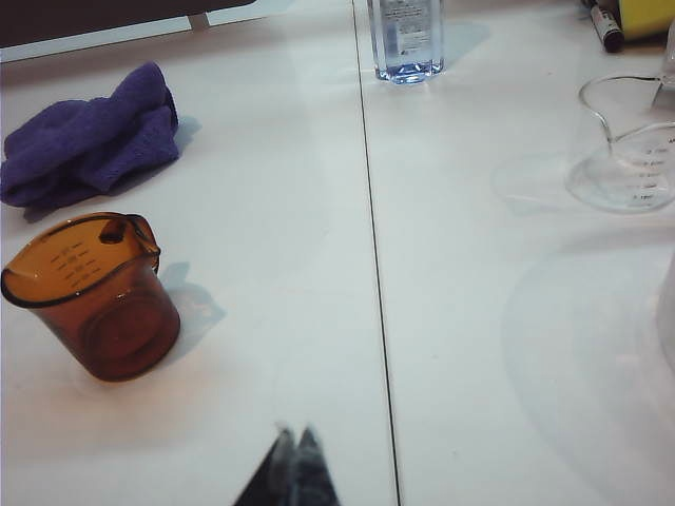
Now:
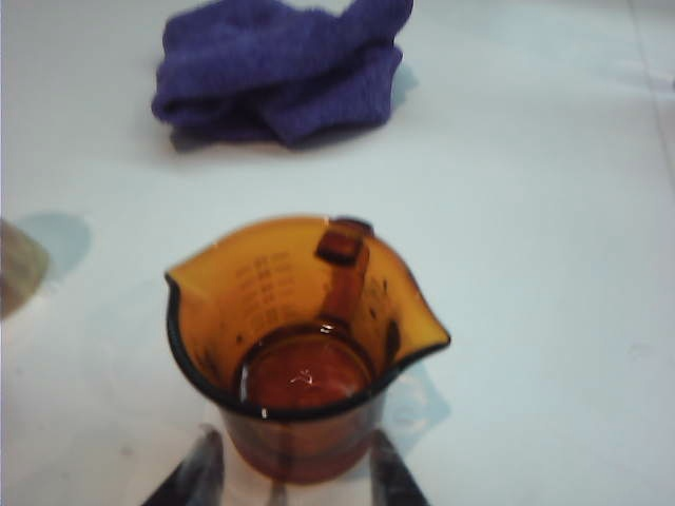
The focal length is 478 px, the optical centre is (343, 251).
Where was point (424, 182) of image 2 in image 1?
[204, 185]
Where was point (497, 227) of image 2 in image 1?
[251, 195]
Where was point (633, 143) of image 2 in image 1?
[343, 119]
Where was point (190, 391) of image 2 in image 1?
[52, 344]
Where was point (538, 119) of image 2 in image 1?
[283, 124]
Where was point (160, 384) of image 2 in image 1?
[33, 347]
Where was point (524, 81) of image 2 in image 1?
[276, 103]
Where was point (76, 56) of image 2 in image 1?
out of view
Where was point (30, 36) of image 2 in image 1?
out of view
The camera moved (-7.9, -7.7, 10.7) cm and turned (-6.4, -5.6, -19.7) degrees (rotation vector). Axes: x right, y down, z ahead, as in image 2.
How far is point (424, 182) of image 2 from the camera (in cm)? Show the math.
In image 1: (204, 185)
Lens distortion: small
Corrected for the turn = (204, 185) rotated by (6.4, 5.6, 19.7) degrees = (289, 97)
Parallax in x = 289 - 424 = -135 px
Pixels from centre = 289 - 343 = -54 px
Depth = (focal length × move right - pixels from centre × move ahead) / parallax = (478 × (-7.9) - (-54) × 10.7) / (-135) = (-3776.2 - (-577.8)) / (-135) = -3198.4 / (-135) = 23.7 cm
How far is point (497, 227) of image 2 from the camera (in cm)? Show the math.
In image 1: (251, 195)
Lens distortion: small
Corrected for the turn = (251, 195) rotated by (6.4, 5.6, 19.7) degrees = (330, 122)
Parallax in x = 330 - 497 = -167 px
Pixels from centre = 330 - 343 = -13 px
Depth = (focal length × move right - pixels from centre × move ahead) / parallax = (478 × (-7.9) - (-13) × 10.7) / (-167) = (-3776.2 - (-139.1)) / (-167) = -3637.1 / (-167) = 21.8 cm
